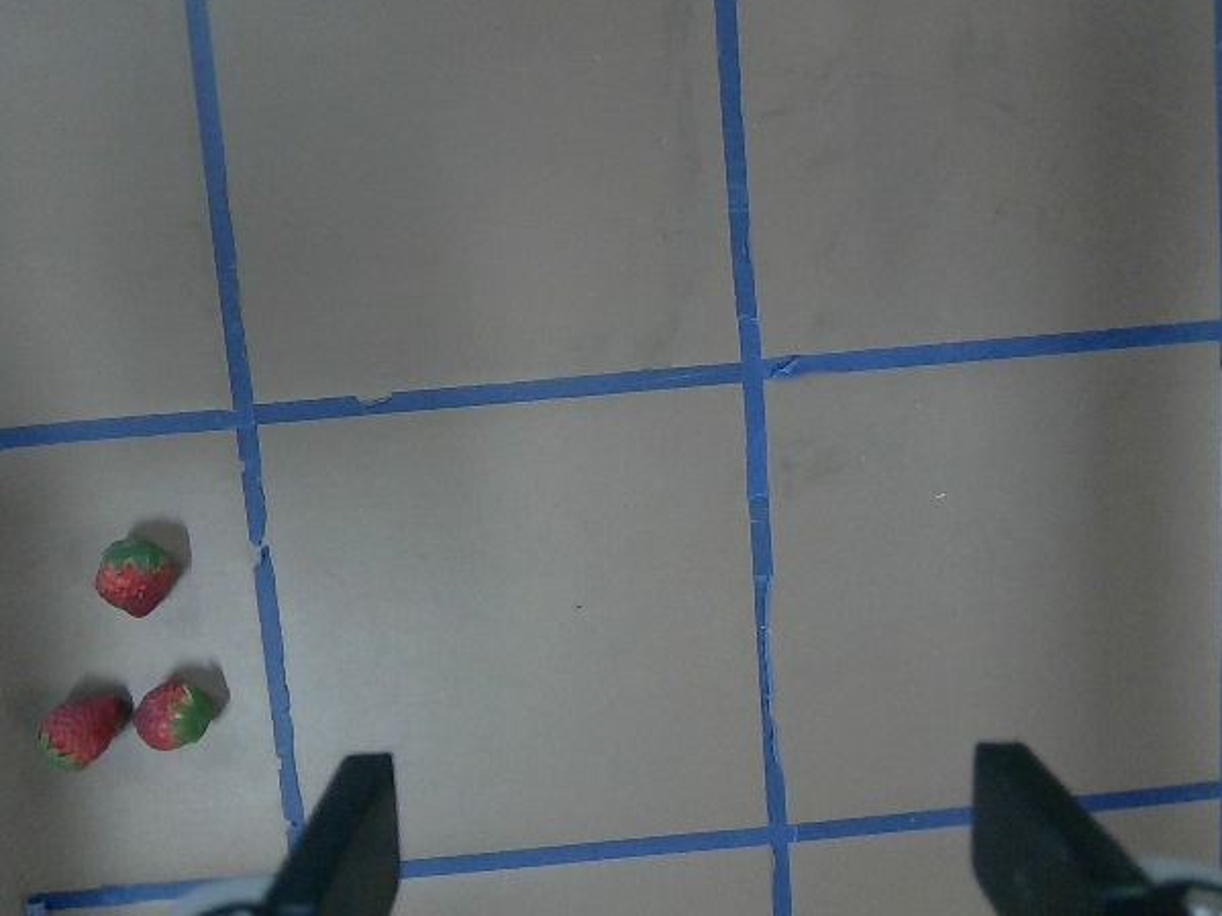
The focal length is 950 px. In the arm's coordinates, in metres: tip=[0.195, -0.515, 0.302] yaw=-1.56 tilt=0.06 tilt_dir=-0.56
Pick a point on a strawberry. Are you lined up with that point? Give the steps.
Strawberry: at (135, 578)
Where the gripper would land: (617, 518)
Error right in the picture ≈ -0.221 m
Error up in the picture ≈ -0.018 m
Picture right, in the arm's axes = (cos(yaw), sin(yaw)) = (cos(-1.56), sin(-1.56)) = (0.011, -1.000)
Picture up, in the arm's axes = (-sin(yaw), cos(yaw)) = (1.000, 0.011)
Move = error right × picture right + error up × picture up = -0.221 × (0.011, -1.000) + (-0.018) × (1.000, 0.011) = (-0.020, 0.221) m
New position = tip + move = (0.195, -0.515) + (-0.020, 0.221) = (0.175, -0.294) m
Distance to move = √((-0.020)² + 0.221²) = 0.222 m
Lined up (within 0.02 m)? 0.222 ≥ 0.02, so no
